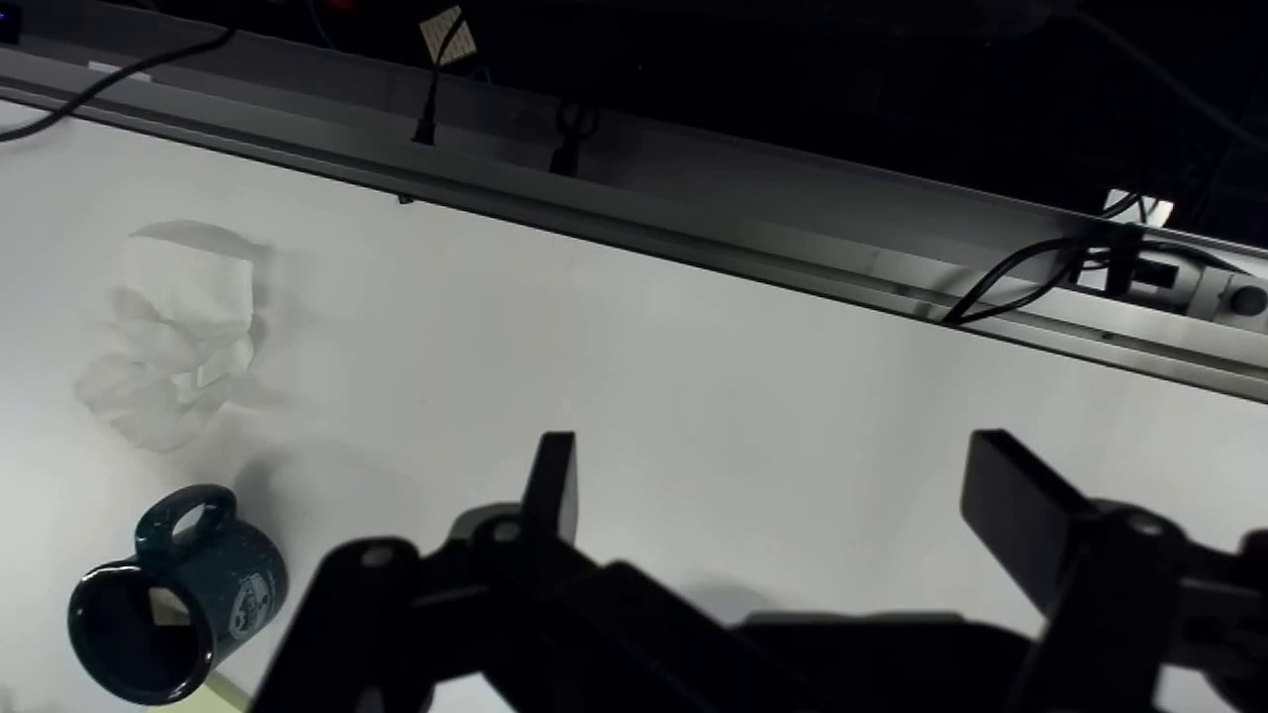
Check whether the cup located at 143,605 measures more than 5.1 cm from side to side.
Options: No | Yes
Yes
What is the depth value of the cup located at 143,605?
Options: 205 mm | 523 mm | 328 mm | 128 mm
523 mm
